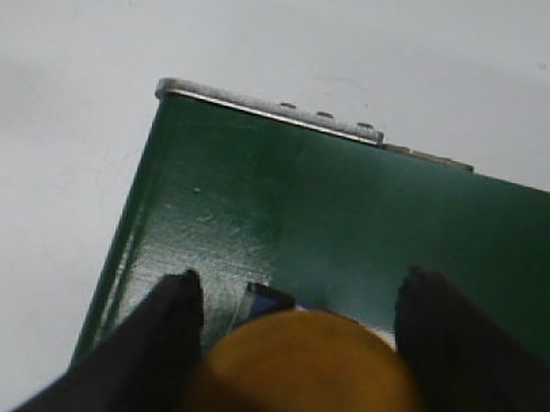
From the viewpoint of this photo, the spot at (155,182) is 22 centimeters away.
The depth of the spot at (385,37) is 31 centimeters.
The 3D distance between the spot at (471,35) and the spot at (114,336) comes to 26 centimeters.
Of the spot at (114,336) and the spot at (326,87), the one in front from the camera's view is the spot at (114,336).
